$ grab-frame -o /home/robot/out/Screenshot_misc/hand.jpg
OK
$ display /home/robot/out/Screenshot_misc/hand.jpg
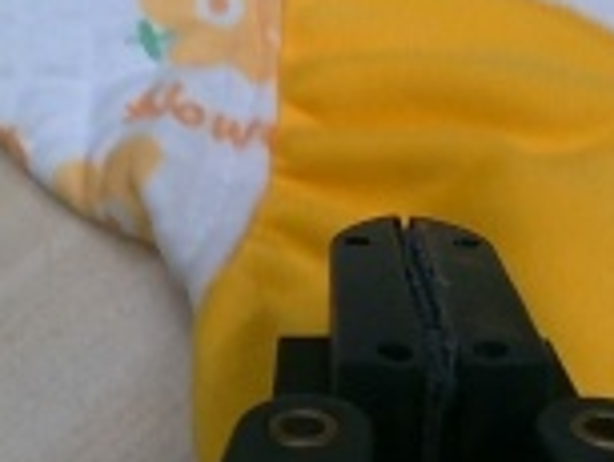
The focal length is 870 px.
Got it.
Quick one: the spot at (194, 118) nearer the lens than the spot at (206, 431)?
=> Nope
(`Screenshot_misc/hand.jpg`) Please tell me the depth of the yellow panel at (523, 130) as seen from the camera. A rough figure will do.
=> 126 millimetres
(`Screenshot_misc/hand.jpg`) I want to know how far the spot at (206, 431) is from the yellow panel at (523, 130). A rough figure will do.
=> 62 millimetres
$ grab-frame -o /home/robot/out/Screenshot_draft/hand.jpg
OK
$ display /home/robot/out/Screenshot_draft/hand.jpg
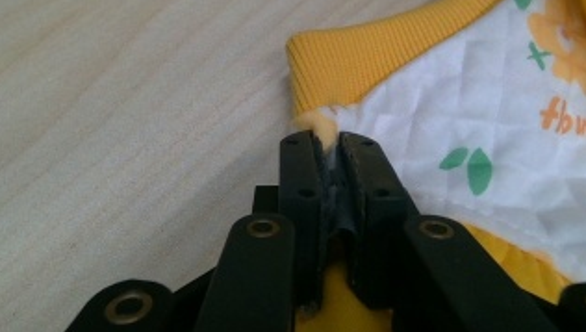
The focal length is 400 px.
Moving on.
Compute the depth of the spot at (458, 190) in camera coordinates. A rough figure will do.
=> 93 millimetres
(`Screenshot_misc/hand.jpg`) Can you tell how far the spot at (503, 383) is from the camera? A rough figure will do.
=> 75 millimetres
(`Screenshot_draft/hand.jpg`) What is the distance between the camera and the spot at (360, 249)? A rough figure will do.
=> 78 millimetres
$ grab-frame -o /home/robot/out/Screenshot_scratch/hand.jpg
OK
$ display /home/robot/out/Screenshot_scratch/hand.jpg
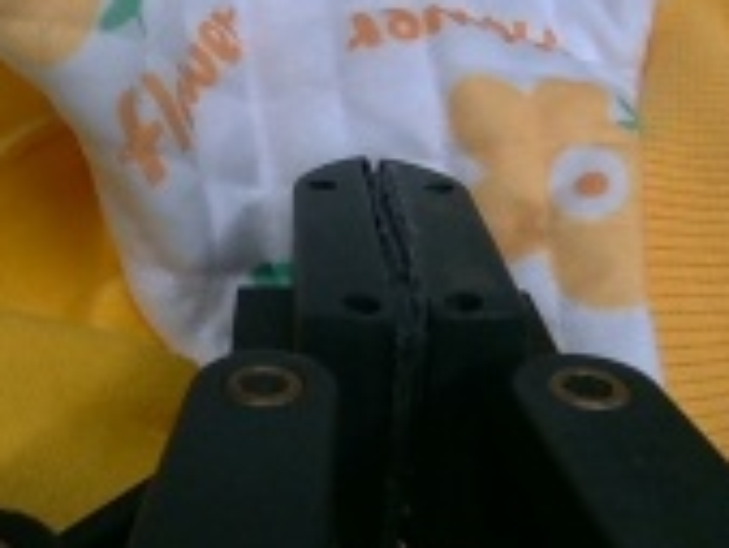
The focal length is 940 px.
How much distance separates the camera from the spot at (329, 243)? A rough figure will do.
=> 86 millimetres
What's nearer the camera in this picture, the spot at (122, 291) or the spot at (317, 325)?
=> The spot at (317, 325)
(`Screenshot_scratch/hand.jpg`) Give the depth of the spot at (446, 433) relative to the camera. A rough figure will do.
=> 81 millimetres
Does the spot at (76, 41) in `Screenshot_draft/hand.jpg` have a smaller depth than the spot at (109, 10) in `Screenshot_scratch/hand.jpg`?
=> Nope
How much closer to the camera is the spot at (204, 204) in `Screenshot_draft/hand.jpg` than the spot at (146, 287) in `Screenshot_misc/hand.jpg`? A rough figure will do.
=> 20 millimetres
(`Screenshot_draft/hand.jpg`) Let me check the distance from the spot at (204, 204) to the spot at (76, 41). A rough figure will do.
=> 64 millimetres
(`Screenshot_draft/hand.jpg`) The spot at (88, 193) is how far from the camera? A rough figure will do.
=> 109 millimetres
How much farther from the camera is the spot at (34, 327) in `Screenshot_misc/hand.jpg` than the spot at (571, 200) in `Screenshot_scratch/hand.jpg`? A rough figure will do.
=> 33 millimetres
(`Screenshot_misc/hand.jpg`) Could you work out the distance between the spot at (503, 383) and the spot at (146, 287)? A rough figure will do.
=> 70 millimetres
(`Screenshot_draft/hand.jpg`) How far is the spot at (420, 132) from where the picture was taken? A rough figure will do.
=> 101 millimetres
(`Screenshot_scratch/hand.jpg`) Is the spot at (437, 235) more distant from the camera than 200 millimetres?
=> Nope
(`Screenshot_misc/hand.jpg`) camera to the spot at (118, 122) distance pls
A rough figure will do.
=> 138 millimetres
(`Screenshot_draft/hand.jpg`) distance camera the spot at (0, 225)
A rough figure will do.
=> 104 millimetres
